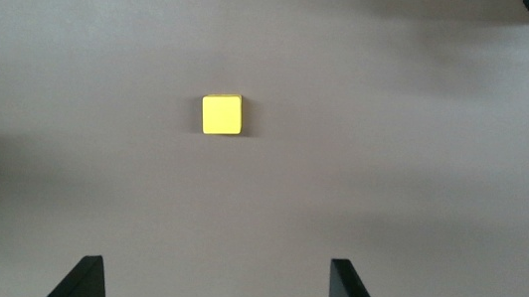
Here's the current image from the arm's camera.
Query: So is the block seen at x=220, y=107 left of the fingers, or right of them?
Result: Left
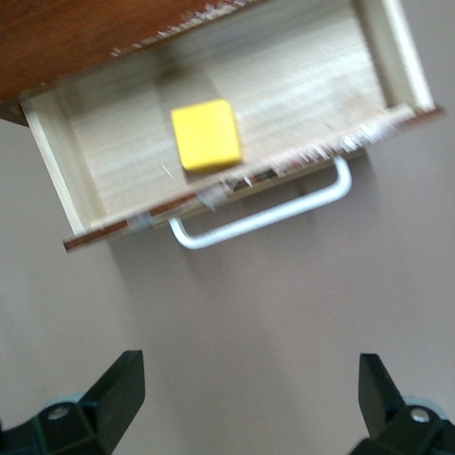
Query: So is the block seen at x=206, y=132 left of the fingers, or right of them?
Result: Left
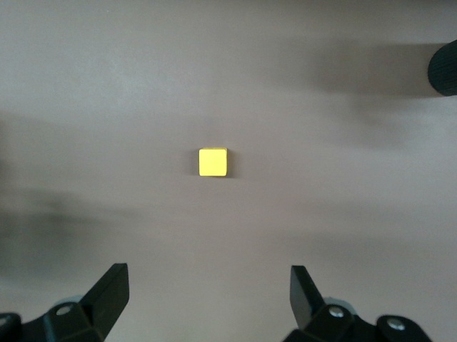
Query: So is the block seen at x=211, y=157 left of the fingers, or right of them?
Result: Left
